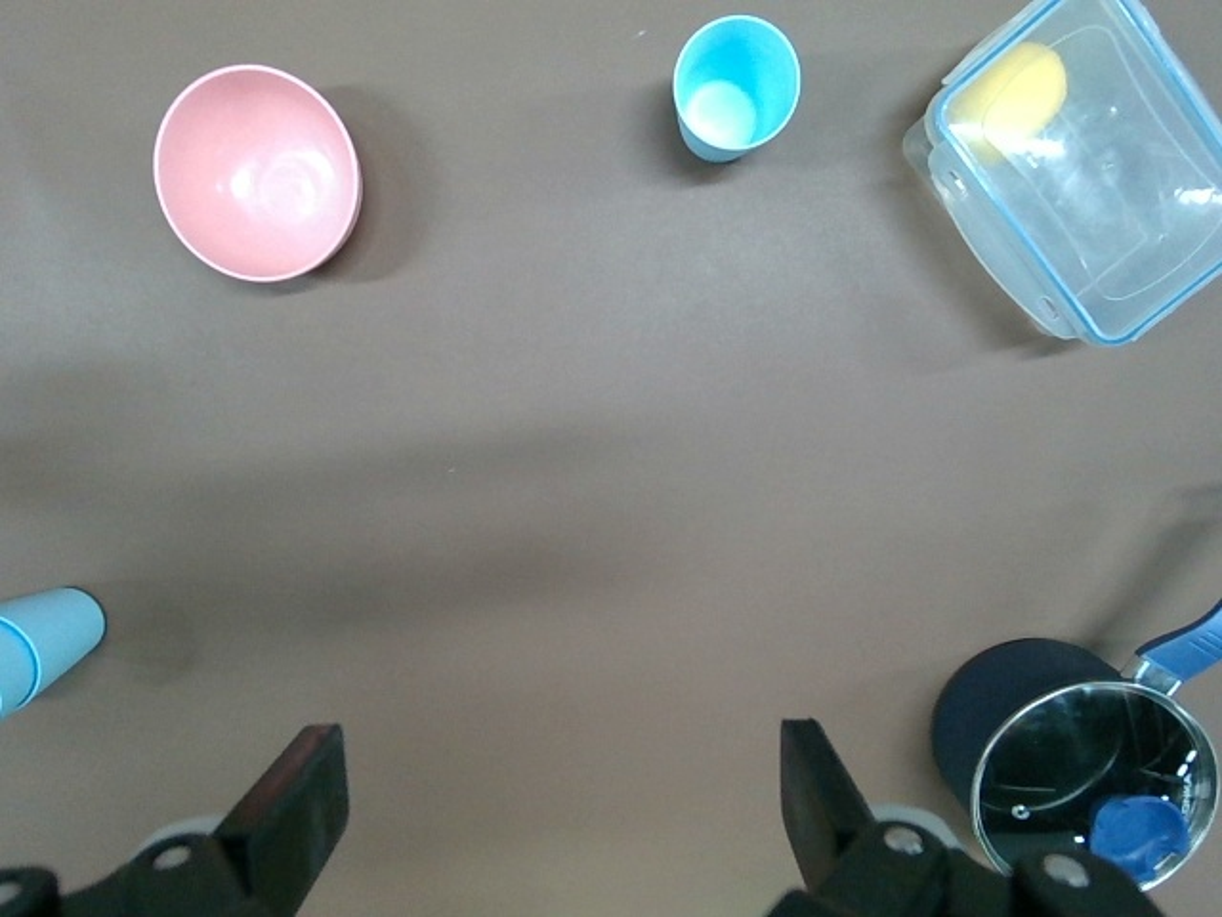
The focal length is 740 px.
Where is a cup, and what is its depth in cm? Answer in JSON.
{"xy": [736, 67], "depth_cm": 49.4}
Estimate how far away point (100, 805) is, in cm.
62.3
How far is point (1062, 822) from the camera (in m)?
0.566
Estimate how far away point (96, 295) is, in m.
0.548
